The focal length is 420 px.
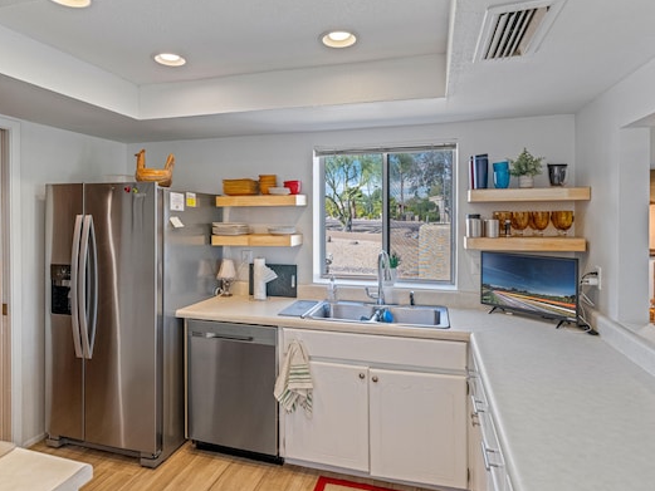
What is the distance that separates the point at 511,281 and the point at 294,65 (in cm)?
173

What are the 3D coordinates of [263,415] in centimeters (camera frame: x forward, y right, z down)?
(249, -38, 100)

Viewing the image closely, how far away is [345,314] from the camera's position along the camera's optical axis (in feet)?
9.28

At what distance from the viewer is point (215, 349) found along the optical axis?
8.40 ft

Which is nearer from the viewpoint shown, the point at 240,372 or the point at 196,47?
the point at 196,47

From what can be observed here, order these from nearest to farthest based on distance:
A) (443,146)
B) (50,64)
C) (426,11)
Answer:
(426,11) < (50,64) < (443,146)

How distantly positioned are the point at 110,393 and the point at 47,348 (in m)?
0.56

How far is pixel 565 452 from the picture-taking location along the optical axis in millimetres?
1116

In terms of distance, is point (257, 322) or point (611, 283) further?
point (257, 322)

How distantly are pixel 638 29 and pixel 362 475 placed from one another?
7.80 feet

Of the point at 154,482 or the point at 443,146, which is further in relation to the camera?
the point at 443,146

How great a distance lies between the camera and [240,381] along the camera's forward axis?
252 centimetres

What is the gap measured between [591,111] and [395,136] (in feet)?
3.66

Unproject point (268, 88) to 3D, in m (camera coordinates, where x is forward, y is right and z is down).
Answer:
(2.32, -0.33, -0.89)

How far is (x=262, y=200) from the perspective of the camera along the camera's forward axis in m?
2.89

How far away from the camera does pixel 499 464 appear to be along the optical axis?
1.29 metres

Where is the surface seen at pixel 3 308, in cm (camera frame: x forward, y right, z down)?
(255, -203, 39)

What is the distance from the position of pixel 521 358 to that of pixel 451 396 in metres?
0.52

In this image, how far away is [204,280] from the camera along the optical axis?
2.94m

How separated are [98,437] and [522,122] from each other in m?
3.27

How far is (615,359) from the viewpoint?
1773 millimetres

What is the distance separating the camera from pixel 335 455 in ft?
7.81

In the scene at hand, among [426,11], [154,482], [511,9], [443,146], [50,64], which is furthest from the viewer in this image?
[443,146]
